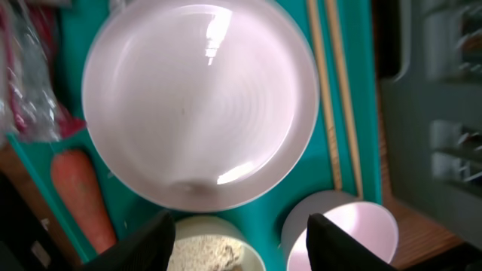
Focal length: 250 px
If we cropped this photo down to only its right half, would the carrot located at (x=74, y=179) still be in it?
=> No
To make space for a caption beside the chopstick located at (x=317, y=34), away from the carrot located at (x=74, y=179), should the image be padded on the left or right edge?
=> Right
